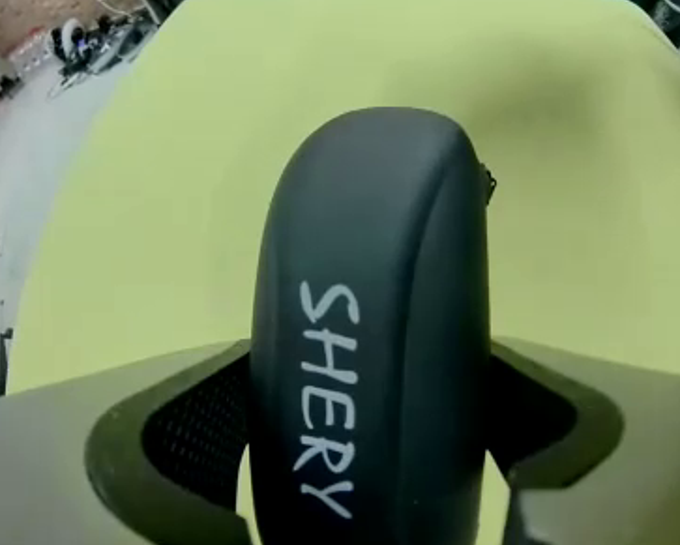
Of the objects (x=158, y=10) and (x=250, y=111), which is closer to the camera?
(x=250, y=111)

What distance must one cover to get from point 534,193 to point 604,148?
7.6 centimetres

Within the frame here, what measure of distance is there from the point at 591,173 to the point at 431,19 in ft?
0.634

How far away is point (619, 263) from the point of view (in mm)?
125

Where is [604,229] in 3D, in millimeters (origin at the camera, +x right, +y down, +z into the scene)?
(158, -16, 130)

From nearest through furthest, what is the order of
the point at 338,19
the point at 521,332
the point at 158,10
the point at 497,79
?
the point at 521,332 < the point at 497,79 < the point at 338,19 < the point at 158,10

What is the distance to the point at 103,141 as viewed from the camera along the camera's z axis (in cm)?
21.4

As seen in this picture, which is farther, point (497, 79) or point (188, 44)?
point (188, 44)

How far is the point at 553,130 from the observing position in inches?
5.78

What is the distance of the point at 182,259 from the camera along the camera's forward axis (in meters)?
0.171

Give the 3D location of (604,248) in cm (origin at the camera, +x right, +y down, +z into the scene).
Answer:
(15.3, -0.5, 12.8)

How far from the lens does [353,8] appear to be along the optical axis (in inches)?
7.76

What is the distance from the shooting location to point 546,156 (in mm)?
145

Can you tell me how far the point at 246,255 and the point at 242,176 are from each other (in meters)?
0.056

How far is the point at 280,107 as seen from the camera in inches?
7.31

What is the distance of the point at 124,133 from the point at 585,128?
15.40 inches

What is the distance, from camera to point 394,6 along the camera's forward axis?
19.0 cm
